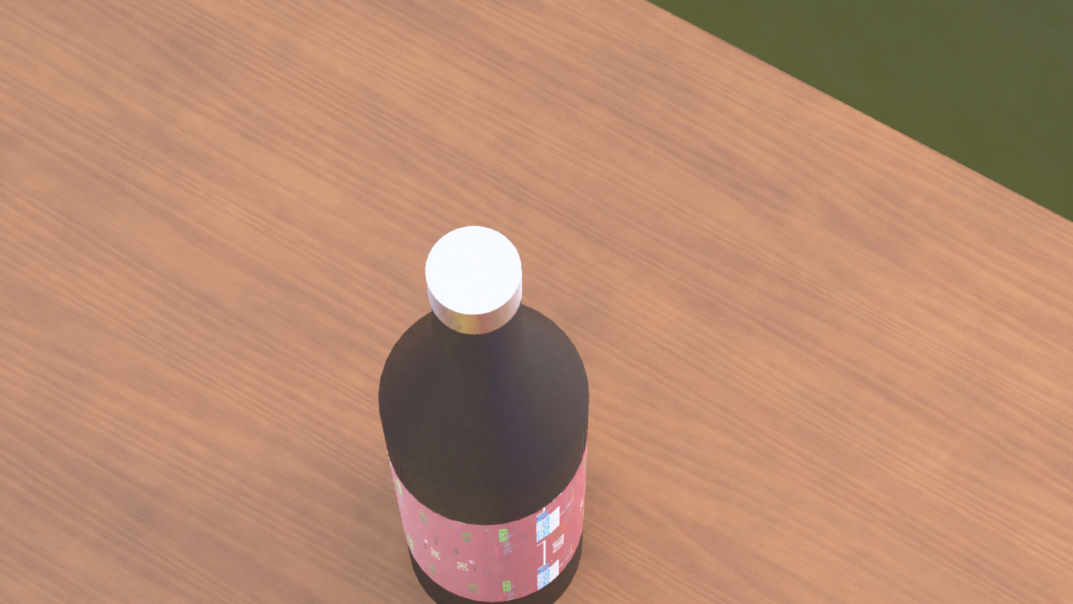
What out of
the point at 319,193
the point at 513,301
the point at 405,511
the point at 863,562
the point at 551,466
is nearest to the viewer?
the point at 513,301

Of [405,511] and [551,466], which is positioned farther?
[405,511]

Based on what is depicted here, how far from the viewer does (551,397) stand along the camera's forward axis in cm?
78.2

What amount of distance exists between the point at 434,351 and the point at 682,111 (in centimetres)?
33.9

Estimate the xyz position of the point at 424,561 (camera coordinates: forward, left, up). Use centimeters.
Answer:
(91.6, 4.5, -10.6)

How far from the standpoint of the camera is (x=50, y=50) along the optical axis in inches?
42.34

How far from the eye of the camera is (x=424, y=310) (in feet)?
3.36

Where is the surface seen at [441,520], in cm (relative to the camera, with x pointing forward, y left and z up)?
(83.7, 3.5, -8.1)

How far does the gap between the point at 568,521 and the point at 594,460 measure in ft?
0.39

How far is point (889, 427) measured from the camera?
100.1 centimetres

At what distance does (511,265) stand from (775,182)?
36.5cm

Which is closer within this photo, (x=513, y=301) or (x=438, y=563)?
(x=513, y=301)

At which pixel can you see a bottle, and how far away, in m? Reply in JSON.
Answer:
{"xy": [487, 432], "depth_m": 0.773}

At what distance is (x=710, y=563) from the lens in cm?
97.8

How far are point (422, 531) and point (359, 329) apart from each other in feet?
0.56

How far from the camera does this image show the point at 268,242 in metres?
1.04

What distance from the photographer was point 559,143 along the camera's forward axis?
1.05 meters

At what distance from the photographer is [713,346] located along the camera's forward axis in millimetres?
1016
